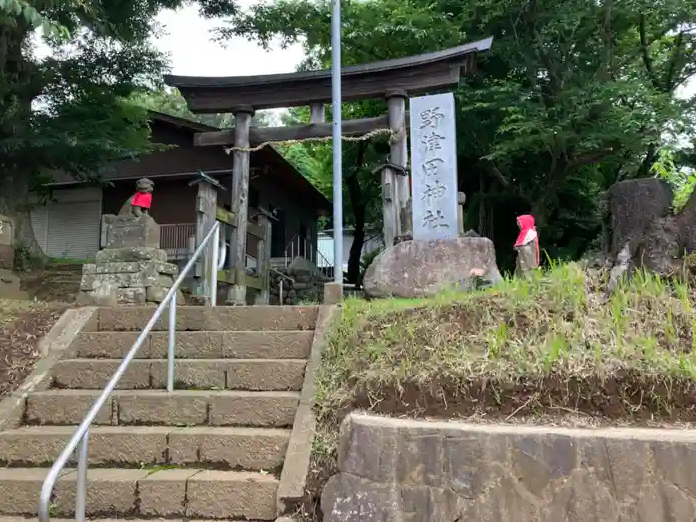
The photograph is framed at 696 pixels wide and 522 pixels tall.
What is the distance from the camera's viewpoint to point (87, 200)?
1767 centimetres

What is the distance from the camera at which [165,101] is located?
2862cm

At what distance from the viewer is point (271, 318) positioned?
5.26 m

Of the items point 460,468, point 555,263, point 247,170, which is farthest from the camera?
point 247,170

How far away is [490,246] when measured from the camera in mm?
6667

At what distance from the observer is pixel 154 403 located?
429 cm

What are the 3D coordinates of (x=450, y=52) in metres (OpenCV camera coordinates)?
(1.65, -3.36, 9.14)

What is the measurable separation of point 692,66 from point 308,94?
34.2 ft

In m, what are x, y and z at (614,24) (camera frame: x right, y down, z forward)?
(6.10, -5.41, 12.97)

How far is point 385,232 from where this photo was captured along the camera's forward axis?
8.55 meters

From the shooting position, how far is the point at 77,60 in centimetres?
1157

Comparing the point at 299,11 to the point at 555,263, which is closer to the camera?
the point at 555,263

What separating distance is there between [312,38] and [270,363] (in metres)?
11.8

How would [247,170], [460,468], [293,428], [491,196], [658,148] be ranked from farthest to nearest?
[491,196]
[658,148]
[247,170]
[293,428]
[460,468]

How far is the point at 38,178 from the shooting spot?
13793 millimetres

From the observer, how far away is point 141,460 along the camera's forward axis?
12.8ft

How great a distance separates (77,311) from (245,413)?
2627 mm

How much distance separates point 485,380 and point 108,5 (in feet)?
35.9

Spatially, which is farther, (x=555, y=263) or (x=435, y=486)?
(x=555, y=263)

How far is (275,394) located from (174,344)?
1050 millimetres

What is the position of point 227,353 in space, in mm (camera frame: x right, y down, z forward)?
(-1048, 804, 4919)

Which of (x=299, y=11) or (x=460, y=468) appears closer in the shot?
(x=460, y=468)

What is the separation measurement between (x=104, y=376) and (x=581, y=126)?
1076cm
